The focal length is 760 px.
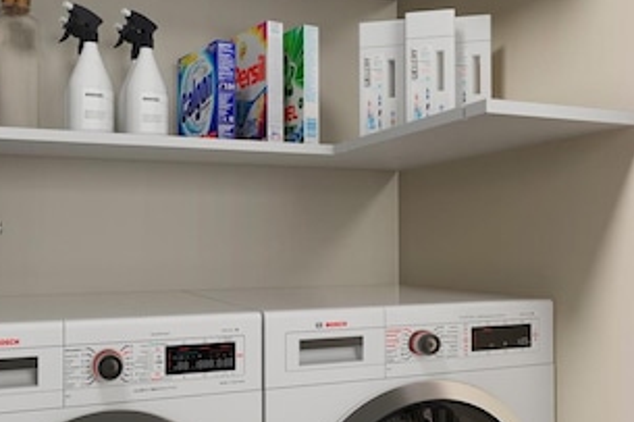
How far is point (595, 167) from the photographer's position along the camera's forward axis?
1.53m

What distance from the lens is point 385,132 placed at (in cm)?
161

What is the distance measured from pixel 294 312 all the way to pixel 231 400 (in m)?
0.20

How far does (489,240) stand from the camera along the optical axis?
76.2 inches

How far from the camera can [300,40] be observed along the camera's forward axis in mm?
1905

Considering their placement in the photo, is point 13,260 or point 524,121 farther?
point 13,260

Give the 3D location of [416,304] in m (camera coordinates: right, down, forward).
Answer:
(0.21, 0.20, 1.59)

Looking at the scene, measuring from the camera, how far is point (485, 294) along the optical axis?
1.92 m

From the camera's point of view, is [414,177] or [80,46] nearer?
[80,46]

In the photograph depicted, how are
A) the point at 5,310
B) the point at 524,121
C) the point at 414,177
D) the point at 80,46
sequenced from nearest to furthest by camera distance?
1. the point at 524,121
2. the point at 5,310
3. the point at 80,46
4. the point at 414,177

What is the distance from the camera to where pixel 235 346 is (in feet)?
4.80

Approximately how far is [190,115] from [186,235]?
1.17 ft

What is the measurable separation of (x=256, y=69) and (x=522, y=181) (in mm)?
714

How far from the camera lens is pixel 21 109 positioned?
78.1 inches

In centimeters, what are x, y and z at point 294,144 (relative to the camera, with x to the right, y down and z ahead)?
(-5, -16, 189)

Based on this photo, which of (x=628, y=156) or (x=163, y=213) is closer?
(x=628, y=156)

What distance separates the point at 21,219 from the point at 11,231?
0.13 ft

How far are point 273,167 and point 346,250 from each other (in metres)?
0.34

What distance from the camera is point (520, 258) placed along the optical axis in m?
1.80

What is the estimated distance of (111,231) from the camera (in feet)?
6.96

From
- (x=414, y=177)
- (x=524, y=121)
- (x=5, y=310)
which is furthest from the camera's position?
(x=414, y=177)

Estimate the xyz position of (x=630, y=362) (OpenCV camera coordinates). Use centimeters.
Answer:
(61, 29, 142)

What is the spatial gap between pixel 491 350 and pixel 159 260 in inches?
39.3
